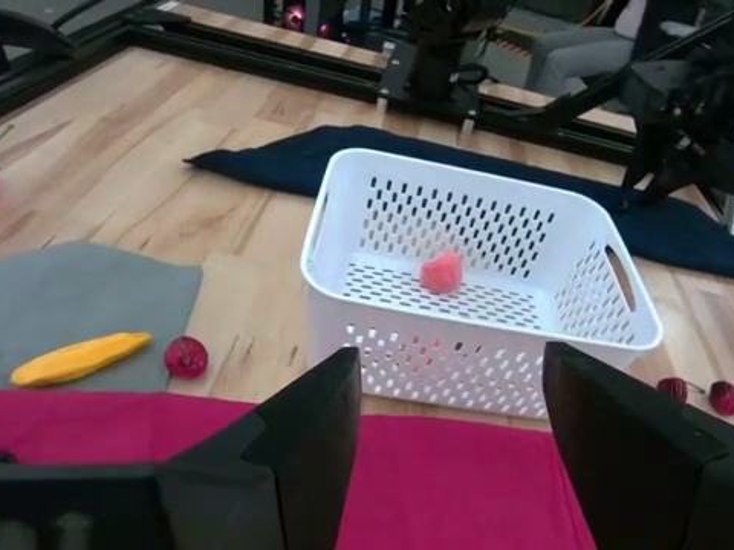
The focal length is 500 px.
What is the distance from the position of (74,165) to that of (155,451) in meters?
0.281

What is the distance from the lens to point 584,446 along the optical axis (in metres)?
0.082

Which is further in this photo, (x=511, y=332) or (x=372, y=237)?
(x=372, y=237)

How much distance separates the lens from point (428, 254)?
38.6cm

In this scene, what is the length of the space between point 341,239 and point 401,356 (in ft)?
0.450

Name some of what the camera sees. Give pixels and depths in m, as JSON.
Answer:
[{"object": "cherry", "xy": [185, 356], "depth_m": 0.282}]

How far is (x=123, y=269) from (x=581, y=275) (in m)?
0.307

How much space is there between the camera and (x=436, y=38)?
0.551 m

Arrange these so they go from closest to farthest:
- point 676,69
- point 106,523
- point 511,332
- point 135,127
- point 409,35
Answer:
point 106,523 < point 511,332 < point 676,69 < point 135,127 < point 409,35

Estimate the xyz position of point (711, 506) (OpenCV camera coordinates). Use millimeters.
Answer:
(39, 26, 53)

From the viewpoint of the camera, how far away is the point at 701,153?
16.29 inches

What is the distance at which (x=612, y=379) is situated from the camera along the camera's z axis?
81 mm

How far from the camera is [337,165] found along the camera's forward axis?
327 millimetres

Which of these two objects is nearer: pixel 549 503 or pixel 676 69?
pixel 549 503

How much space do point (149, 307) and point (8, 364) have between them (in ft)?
0.243

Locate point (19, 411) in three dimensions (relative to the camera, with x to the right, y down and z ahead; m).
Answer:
(-0.164, 0.065, 0.244)

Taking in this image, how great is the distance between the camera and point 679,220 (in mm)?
502

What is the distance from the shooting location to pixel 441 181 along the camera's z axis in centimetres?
34.9
